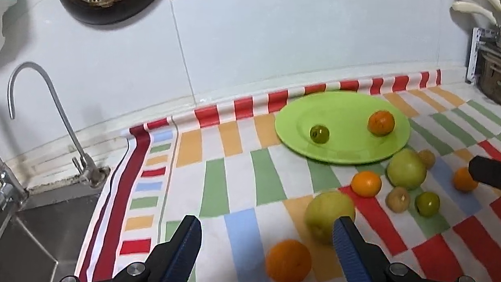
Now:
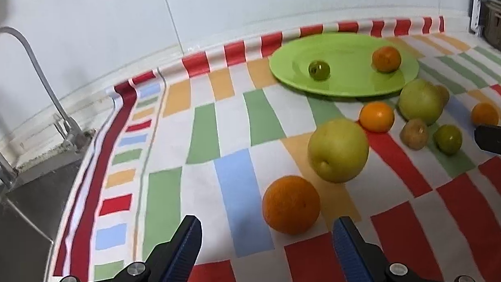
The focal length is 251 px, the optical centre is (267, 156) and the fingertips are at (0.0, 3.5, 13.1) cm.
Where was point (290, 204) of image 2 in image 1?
[287, 263]
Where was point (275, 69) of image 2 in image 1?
[280, 131]
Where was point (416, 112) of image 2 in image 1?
[401, 180]
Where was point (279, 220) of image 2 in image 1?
[277, 273]
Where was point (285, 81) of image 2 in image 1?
[288, 144]
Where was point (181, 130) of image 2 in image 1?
[194, 182]
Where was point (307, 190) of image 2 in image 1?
[302, 252]
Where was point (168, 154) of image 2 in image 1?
[183, 205]
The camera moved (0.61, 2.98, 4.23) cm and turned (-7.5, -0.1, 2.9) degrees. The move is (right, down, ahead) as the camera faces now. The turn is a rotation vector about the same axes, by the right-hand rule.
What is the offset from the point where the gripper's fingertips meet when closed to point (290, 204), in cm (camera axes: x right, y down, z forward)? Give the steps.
In image 1: (287, 263)
Lens distortion: too large to triangulate
Depth by eye ≈ 15.5 cm
Right of the camera ≈ 1.5 cm
Down from the camera ≈ 3.1 cm
From the fingertips = (right, down, depth) - fingertips = (1.5, 3.1, 15.5) - (0.0, 3.5, 13.1) = (1.5, -0.4, 2.4) cm
Between the fingers? no
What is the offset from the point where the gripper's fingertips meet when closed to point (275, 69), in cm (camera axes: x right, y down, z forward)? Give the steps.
In image 1: (280, 131)
Lens distortion: too large to triangulate
Depth by eye ≈ 32.7 cm
Right of the camera ≈ 1.1 cm
Down from the camera ≈ -11.8 cm
From the fingertips = (right, down, depth) - fingertips = (1.1, -11.8, 32.7) - (0.0, 3.5, 13.1) = (1.1, -15.3, 19.6) cm
Between the fingers? no
